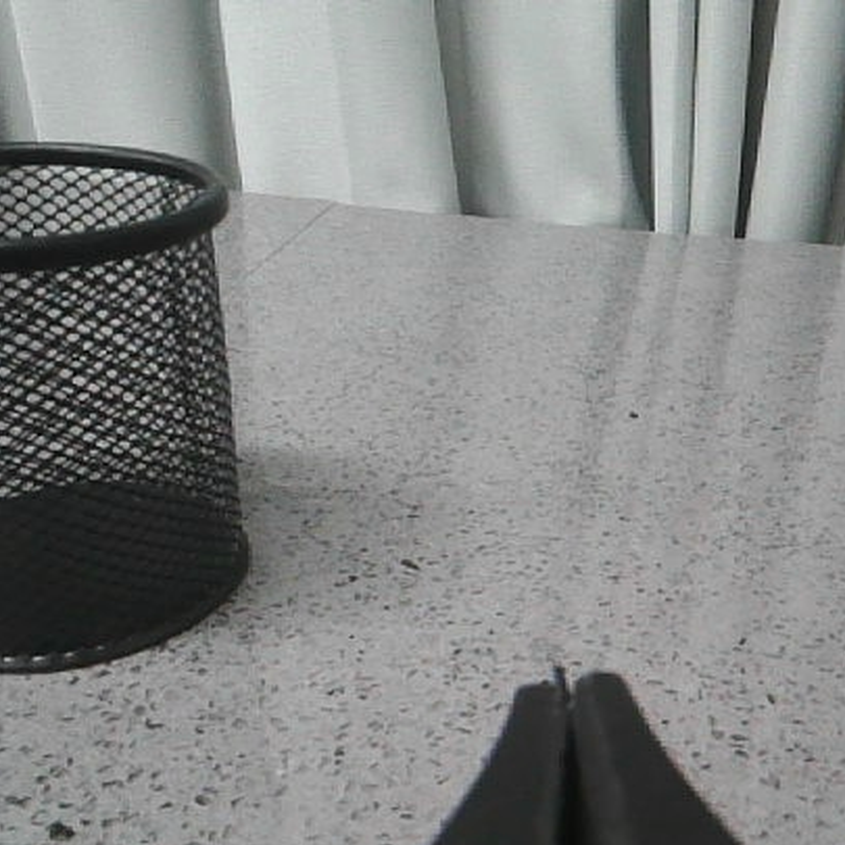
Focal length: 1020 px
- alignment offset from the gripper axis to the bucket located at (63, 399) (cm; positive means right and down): -9.8, -1.5
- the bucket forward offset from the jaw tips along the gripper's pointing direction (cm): 9.5
